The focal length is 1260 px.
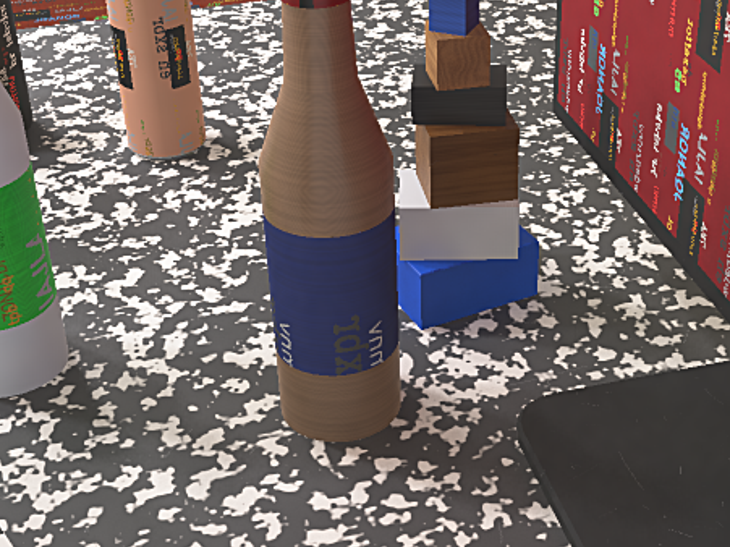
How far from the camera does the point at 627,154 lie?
62.1cm

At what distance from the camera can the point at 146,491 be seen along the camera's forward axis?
0.591 m

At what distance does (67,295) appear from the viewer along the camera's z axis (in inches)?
28.92

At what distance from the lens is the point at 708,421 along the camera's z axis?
59.7 centimetres

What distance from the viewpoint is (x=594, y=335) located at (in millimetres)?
678

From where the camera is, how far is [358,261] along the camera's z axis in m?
0.562

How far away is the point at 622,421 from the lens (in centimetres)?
60.0

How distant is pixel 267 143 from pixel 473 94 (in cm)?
13.6

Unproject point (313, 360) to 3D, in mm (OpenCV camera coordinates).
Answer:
(-24, 40, 589)

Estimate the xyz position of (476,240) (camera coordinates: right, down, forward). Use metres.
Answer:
(0.060, -0.018, 0.674)

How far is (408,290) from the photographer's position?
69.1 cm

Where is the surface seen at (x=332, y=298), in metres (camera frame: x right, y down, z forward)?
(-0.014, 0.011, 0.569)

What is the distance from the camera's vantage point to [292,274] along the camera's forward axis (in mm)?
568
